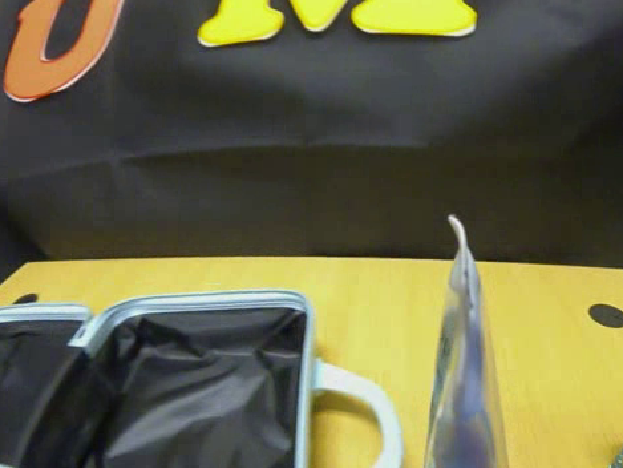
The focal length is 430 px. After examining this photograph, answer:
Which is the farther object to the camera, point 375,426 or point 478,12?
point 478,12

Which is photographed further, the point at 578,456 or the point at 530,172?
the point at 530,172

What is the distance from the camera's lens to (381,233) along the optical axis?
552mm

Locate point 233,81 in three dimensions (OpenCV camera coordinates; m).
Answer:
(-0.115, -0.217, 0.502)

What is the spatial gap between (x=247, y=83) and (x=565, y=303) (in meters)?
0.501

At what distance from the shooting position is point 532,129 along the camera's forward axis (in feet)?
1.465

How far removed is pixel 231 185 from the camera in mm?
559

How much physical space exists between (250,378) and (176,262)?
316 millimetres

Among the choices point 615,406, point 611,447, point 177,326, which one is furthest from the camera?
point 177,326

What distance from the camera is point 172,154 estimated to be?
55.6cm

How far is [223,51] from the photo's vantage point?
1.606ft

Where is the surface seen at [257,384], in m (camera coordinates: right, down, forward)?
(-0.054, 0.142, 0.347)

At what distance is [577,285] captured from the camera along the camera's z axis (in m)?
0.465

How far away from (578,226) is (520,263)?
4.02 inches

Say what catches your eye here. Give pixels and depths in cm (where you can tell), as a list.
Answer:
- suitcase [157, 438]: 29.7 cm
- soft tube [464, 408]
- wooden bench [555, 370]: 32.5 cm

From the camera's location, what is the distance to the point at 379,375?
0.353 m

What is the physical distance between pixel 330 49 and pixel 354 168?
17.2 centimetres

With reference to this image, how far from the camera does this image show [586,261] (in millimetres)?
499
